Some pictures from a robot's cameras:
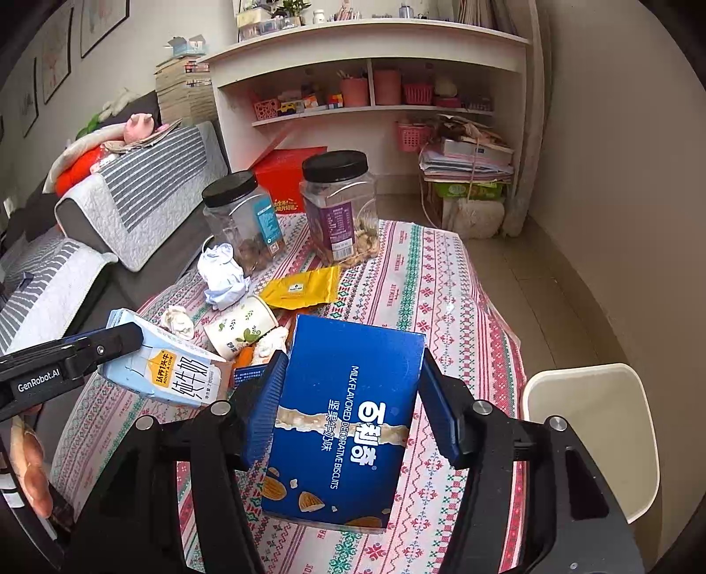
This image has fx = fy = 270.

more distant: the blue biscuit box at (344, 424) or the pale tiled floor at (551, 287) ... The pale tiled floor
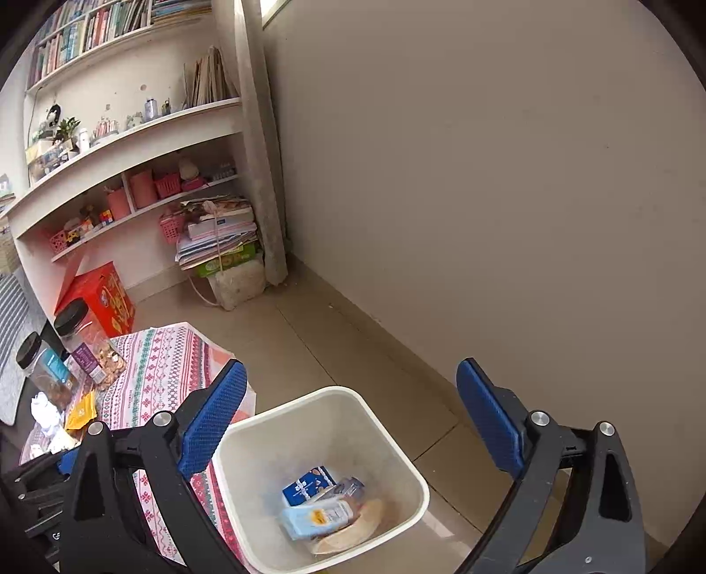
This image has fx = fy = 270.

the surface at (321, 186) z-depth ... 73.4 centimetres
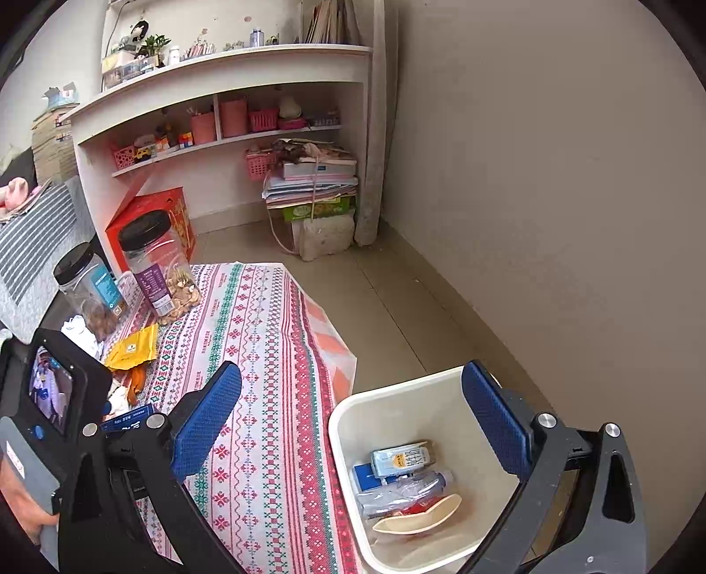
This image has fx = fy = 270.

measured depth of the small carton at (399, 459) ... 40.7 centimetres
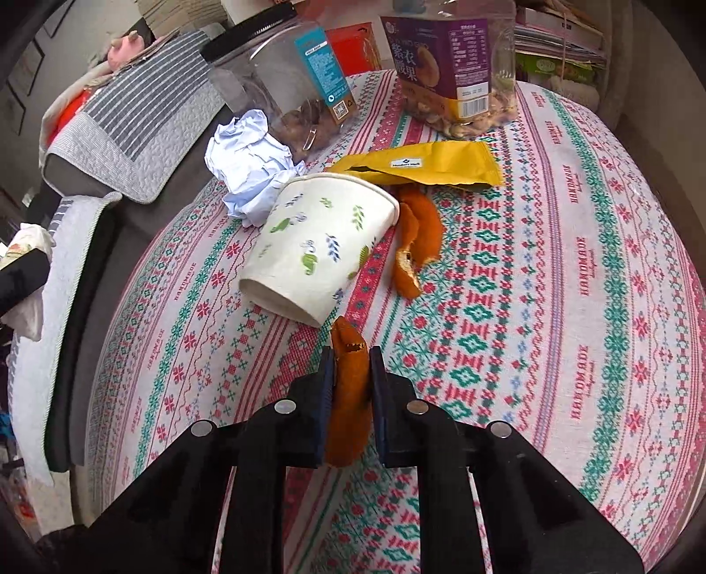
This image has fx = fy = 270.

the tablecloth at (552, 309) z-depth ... 12.4 centimetres
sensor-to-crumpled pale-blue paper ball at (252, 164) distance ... 18.8 centimetres
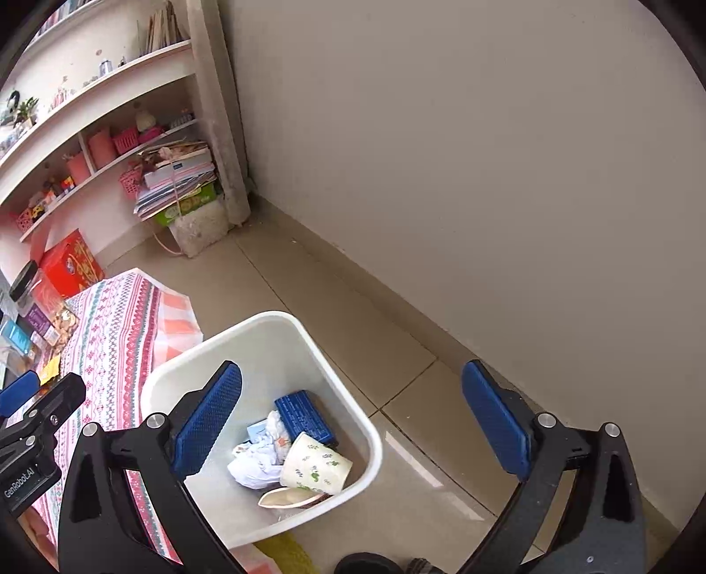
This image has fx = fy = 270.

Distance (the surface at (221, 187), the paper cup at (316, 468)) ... 91.3 centimetres
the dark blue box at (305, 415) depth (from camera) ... 38.4 centimetres
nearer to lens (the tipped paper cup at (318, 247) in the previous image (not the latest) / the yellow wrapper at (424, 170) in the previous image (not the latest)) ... The tipped paper cup
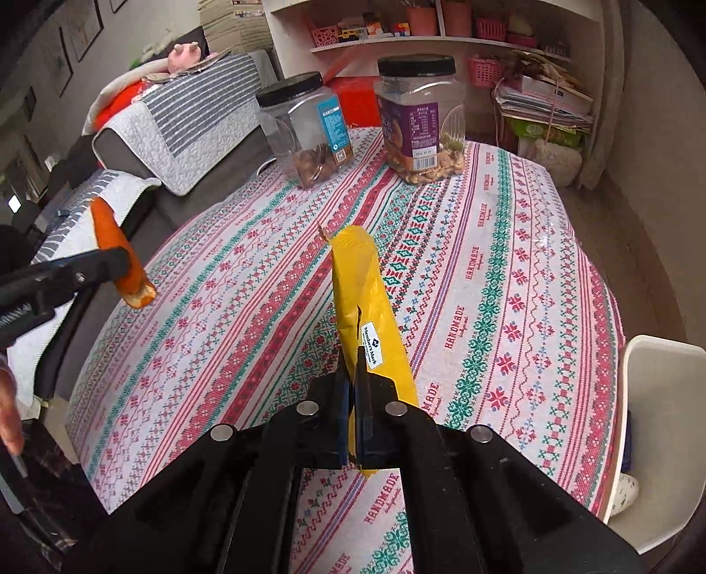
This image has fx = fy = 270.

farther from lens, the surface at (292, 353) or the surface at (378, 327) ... The surface at (292, 353)
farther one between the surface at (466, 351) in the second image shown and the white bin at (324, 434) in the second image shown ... The surface at (466, 351) in the second image shown
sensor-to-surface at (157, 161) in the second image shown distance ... 85.2 centimetres
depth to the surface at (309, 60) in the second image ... 53.4 centimetres
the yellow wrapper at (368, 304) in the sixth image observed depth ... 11.9 centimetres
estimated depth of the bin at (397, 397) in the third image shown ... 31.8 centimetres
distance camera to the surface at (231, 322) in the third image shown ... 37.6 centimetres
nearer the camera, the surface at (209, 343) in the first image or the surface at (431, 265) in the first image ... The surface at (209, 343) in the first image
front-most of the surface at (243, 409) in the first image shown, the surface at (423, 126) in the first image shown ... The surface at (243, 409) in the first image shown
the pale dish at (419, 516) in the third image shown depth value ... 30.2 centimetres
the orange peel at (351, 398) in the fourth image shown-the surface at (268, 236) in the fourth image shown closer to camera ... The orange peel at (351, 398) in the fourth image shown
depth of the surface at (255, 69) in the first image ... 57.6 centimetres
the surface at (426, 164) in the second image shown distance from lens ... 41.9 centimetres
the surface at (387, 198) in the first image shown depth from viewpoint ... 122.0 centimetres
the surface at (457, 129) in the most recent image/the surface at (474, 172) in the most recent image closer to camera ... The surface at (457, 129) in the most recent image
